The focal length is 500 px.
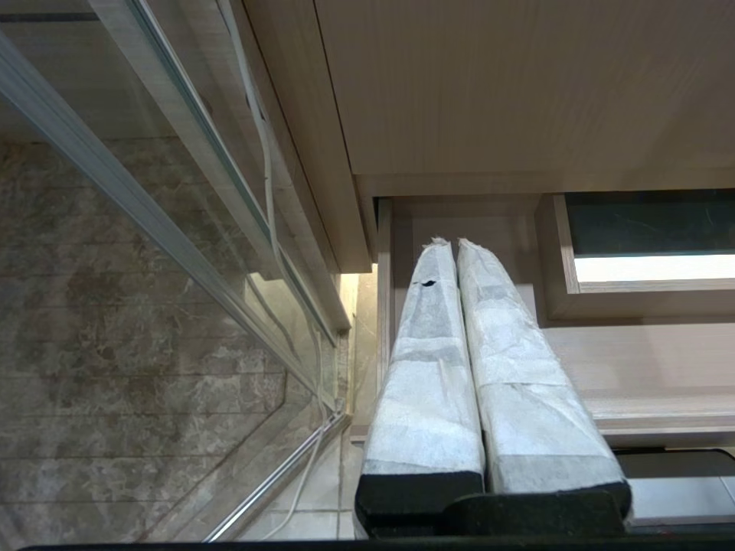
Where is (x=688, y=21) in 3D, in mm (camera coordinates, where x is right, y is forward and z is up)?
(271, 391, 216)

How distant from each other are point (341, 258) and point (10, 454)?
69.0cm

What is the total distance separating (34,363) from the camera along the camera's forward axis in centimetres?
97.9

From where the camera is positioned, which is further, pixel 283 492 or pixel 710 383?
pixel 283 492

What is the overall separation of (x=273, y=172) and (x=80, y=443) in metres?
0.702

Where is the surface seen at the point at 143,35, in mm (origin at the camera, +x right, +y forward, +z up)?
(-143, 327, 154)

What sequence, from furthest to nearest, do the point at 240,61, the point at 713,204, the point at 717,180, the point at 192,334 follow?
the point at 192,334 > the point at 713,204 > the point at 717,180 > the point at 240,61

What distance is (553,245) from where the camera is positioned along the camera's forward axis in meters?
0.696

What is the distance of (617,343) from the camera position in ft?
2.403

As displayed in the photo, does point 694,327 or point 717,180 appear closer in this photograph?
point 717,180

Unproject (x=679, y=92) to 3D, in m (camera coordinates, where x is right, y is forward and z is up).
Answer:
(0.311, 0.463, 0.184)

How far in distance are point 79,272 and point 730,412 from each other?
1.205 meters

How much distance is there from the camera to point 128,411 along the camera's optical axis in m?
0.925

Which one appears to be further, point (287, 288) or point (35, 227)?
point (35, 227)

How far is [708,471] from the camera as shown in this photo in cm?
65.4

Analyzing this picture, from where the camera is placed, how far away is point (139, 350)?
97.3cm

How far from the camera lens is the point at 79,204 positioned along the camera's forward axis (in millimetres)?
1111

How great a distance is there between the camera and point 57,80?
24.1 centimetres

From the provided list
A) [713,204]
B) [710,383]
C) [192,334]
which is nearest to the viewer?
[710,383]

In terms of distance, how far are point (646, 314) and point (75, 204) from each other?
3.790 ft

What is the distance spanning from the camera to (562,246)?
26.05 inches

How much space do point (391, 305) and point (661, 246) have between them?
494 millimetres

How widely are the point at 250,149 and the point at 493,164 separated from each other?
28.1cm
